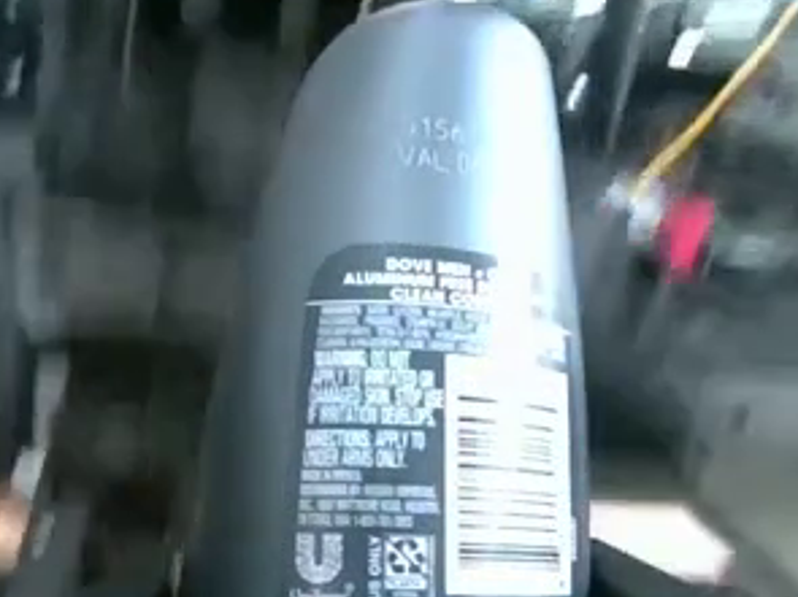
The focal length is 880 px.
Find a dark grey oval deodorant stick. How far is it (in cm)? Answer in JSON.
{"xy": [385, 557], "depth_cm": 8.1}
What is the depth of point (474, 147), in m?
0.09
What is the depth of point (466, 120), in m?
0.09
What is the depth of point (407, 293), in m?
0.09
